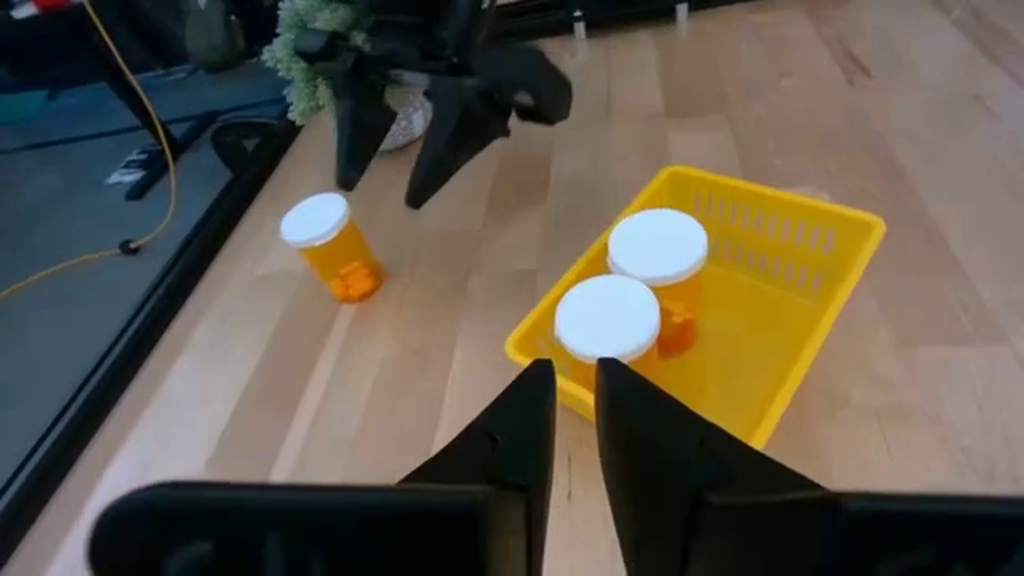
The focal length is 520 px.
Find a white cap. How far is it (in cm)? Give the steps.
Location: (605, 312)
Edge pixels: (556, 319), (660, 319)
Apparent size = 660 - 556 = 104 px
True size ~ 4.1 cm
Depth = focal length * true size / apparent size = 520 * 4.1 / 104 = 20.5 cm
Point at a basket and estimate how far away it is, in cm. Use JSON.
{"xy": [794, 242], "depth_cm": 26.5}
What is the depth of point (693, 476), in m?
0.060
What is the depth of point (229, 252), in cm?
43.1
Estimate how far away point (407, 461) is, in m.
0.265
